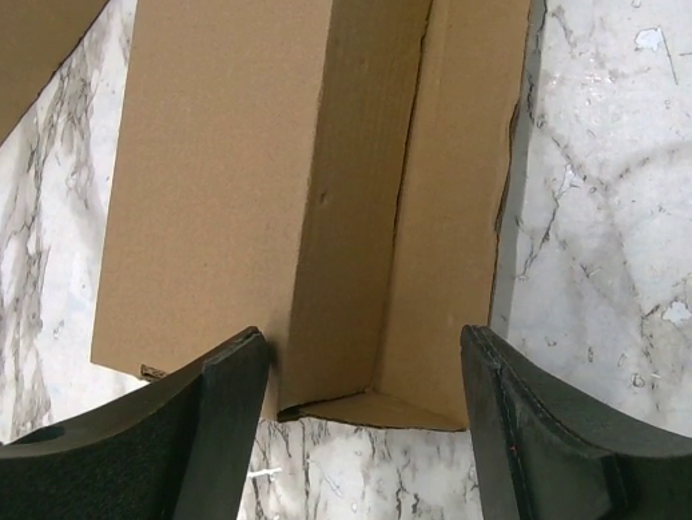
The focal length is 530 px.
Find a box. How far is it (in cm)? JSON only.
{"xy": [311, 166], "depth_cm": 14.8}
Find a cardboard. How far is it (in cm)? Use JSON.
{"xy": [30, 2], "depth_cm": 27.3}
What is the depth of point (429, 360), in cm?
17.4
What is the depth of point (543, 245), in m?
0.168
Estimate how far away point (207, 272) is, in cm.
16.4
